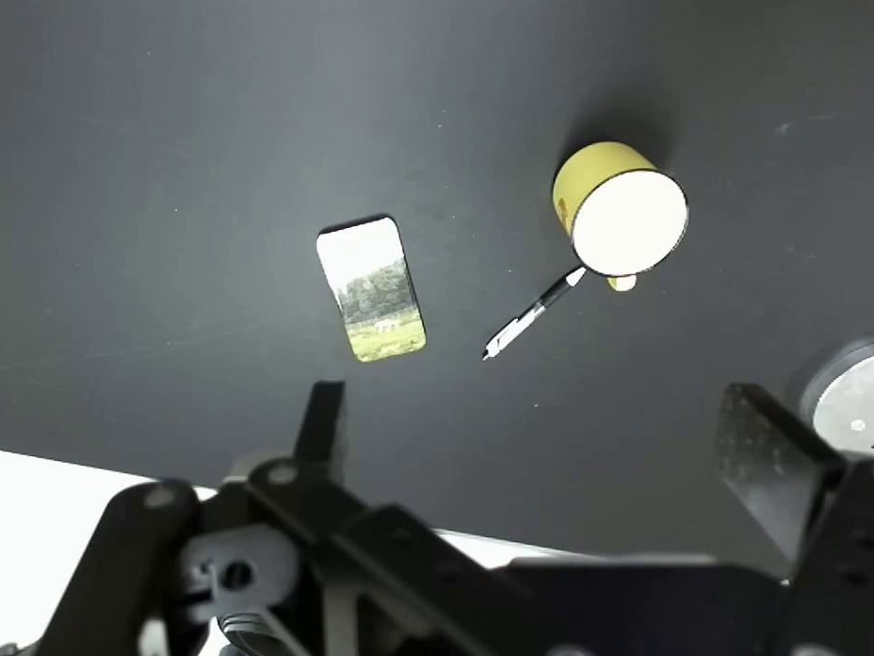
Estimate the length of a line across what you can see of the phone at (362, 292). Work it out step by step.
Actual span ~ 7.5 cm
Opposite edges: (336, 300), (411, 280)
Span in the image = sqrt((411 - 336)**2 + (300 - 280)**2) = 78 px
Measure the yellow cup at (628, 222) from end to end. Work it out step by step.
Actual span ~ 11.8 cm
Opposite edges: (566, 160), (664, 258)
Span in the image = sqrt((664 - 566)**2 + (258 - 160)**2) = 139 px
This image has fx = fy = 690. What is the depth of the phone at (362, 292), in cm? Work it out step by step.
Distance from the camera = focal length * actual span / span in the image = 690 * 7.5 / 78 = 66.3 cm
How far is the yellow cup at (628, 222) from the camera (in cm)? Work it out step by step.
Distance from the camera = focal length * actual span / span in the image = 690 * 11.8 / 139 = 58.6 cm
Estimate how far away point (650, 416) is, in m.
0.800
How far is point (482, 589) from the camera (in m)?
0.082
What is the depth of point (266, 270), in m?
0.656
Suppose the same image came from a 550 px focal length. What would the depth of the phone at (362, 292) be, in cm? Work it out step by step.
Distance from the camera = focal length * actual span / span in the image = 550 * 7.5 / 78 = 52.9 cm
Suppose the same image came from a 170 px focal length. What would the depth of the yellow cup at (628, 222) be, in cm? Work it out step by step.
Distance from the camera = focal length * actual span / span in the image = 170 * 11.8 / 139 = 14.4 cm
